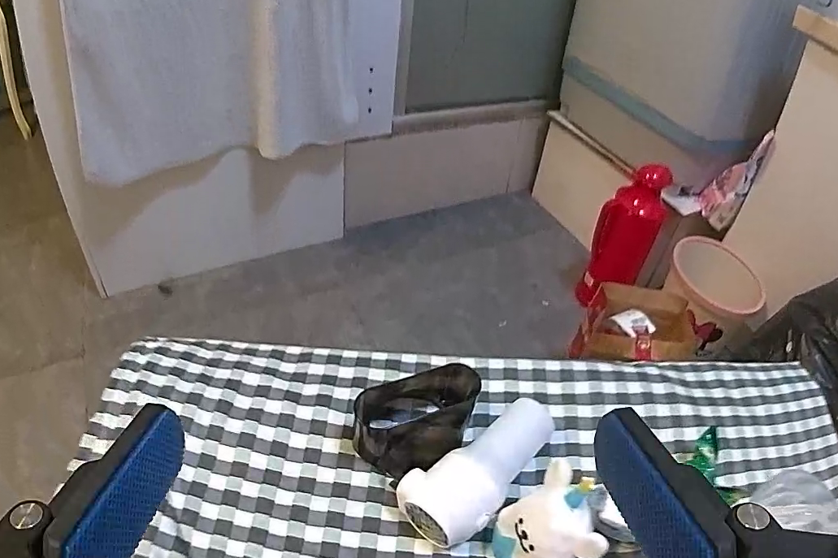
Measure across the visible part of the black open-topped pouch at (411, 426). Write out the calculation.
Actual size ≈ 7.3 cm
Opposite edges: (353, 446), (474, 406)
Size in pixels = √((474 − 353)² + (446 − 406)²) = 127 px
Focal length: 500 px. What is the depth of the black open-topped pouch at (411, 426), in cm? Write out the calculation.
Depth = focal length × actual size / size in pixels = 500 × 7.3 / 127 = 28.7 cm
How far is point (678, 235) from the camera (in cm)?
99.2
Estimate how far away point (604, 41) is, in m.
1.012
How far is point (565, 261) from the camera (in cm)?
123.8
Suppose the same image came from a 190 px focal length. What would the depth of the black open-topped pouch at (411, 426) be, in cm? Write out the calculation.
Depth = focal length × actual size / size in pixels = 190 × 7.3 / 127 = 10.9 cm
